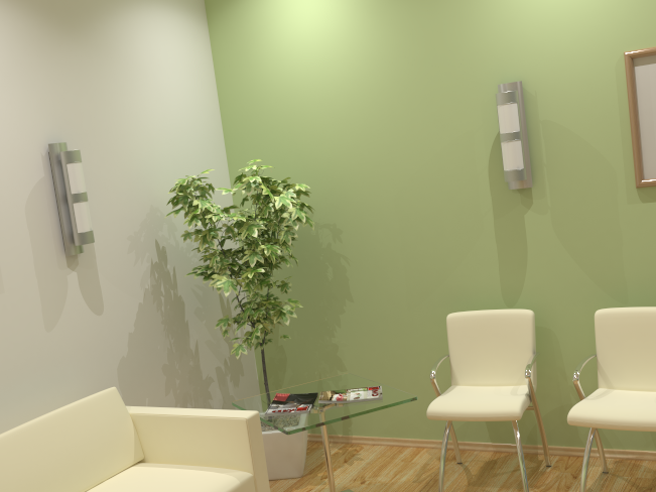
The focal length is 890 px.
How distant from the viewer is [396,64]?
5.28 m

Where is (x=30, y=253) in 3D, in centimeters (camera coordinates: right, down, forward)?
(-147, 4, 434)

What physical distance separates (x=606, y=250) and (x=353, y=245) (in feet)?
4.91

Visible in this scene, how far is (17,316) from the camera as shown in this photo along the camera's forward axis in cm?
423

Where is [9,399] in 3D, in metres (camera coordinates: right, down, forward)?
(-1.52, 0.73, 4.15)

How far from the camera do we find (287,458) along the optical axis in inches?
207

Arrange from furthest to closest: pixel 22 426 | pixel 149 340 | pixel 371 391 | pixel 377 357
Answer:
pixel 377 357, pixel 149 340, pixel 371 391, pixel 22 426

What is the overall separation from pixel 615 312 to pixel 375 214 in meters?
1.51

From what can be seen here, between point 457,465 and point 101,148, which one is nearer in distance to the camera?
point 101,148

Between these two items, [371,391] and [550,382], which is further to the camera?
[550,382]

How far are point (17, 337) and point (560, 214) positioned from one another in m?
2.93

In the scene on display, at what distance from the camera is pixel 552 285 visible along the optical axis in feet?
16.6

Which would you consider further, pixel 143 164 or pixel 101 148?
pixel 143 164

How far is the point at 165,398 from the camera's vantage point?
5.19 m

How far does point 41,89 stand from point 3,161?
1.57ft

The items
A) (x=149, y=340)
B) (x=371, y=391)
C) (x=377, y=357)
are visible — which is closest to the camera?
(x=371, y=391)

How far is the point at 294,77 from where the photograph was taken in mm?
5597

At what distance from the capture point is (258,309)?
17.3 ft

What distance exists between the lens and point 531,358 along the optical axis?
4818mm

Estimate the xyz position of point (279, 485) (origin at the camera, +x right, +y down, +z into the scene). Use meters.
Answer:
(-0.28, 1.40, 5.20)

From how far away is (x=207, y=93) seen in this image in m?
5.77

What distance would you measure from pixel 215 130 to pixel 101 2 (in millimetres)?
1199

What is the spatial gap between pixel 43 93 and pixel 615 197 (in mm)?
3026
